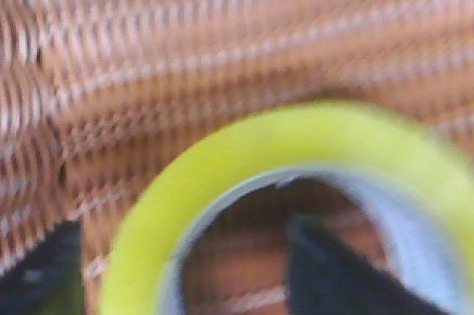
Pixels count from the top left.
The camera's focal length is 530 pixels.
To get rid of the tape at column 450, row 232 with a single half-width crop, which side should I cut away, left or right?
right

Sliding the brown wicker basket at column 37, row 43 straight sideways out of the frame, which way is the shorter trip, left or right?
left

After spinning the image half a turn, is the brown wicker basket at column 37, row 43 on the right-hand side?
yes

